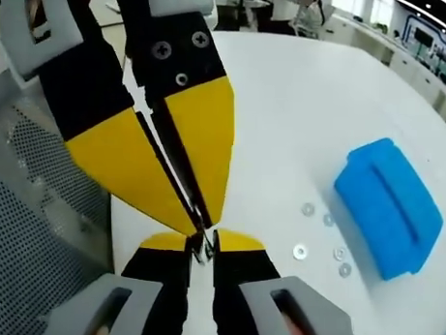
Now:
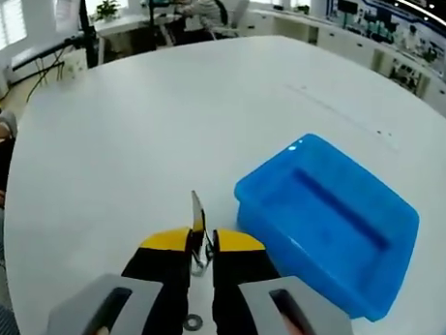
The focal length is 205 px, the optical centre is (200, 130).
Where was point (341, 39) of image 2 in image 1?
[413, 69]
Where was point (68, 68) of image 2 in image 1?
hidden
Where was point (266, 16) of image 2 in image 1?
[346, 25]
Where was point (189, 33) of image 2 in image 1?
[273, 22]
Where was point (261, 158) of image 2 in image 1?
[349, 147]
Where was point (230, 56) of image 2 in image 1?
[323, 58]
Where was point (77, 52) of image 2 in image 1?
hidden
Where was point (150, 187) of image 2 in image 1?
[273, 144]
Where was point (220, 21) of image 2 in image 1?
[304, 19]
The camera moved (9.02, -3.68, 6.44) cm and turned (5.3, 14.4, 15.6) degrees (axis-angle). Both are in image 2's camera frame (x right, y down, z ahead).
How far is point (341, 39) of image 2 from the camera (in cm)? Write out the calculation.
Same point in image 1: (413, 69)
Lens distortion: too large to triangulate
Estimated depth ≈ 182.7 cm
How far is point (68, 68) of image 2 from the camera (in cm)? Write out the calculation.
Same point in image 1: hidden, so can't triangulate
Estimated depth ≈ 44.3 cm
